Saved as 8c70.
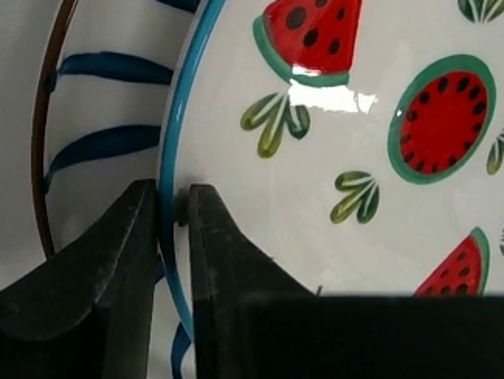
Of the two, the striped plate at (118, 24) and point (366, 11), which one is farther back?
point (366, 11)

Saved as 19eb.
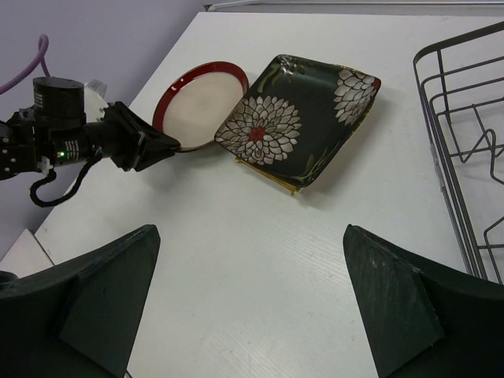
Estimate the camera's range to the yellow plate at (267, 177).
0.443 m

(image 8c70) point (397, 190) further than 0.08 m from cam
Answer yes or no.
yes

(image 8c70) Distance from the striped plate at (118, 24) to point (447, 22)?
0.092 m

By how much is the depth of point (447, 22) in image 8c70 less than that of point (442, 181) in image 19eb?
0.190 m

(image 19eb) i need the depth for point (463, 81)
0.403 m

